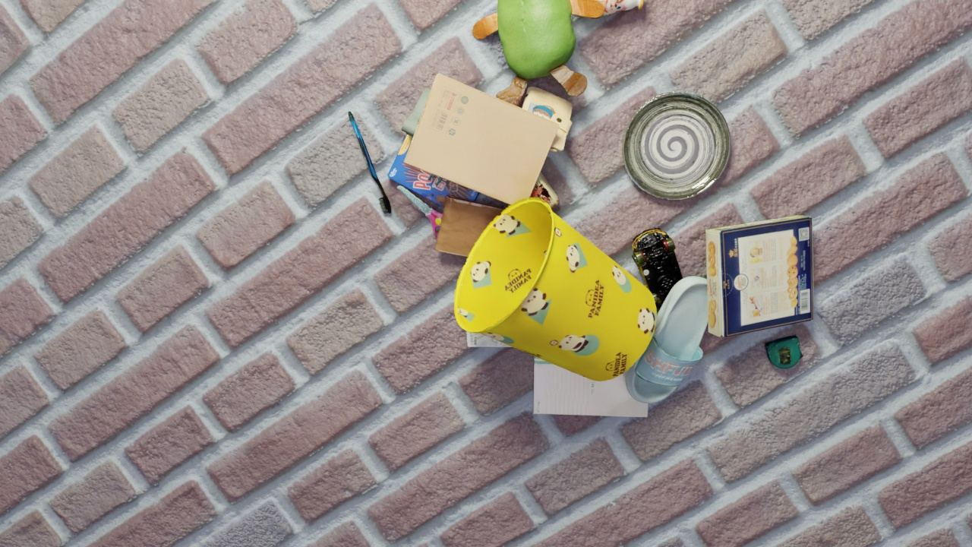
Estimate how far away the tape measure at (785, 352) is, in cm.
122.3
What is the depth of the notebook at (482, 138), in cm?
109.4
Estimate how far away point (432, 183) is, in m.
1.196
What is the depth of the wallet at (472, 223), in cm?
120.6
